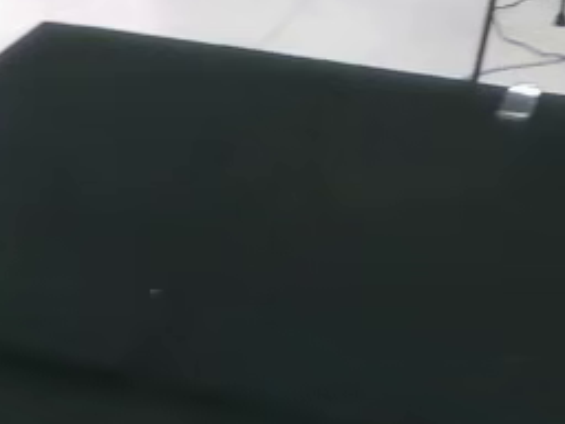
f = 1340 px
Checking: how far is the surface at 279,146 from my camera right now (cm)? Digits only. 78.9
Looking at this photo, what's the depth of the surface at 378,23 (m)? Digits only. 2.668
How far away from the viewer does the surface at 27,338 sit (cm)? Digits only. 64.2
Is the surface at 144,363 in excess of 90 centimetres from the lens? no
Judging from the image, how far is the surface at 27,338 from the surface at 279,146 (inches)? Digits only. 8.3
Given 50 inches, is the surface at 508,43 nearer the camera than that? no
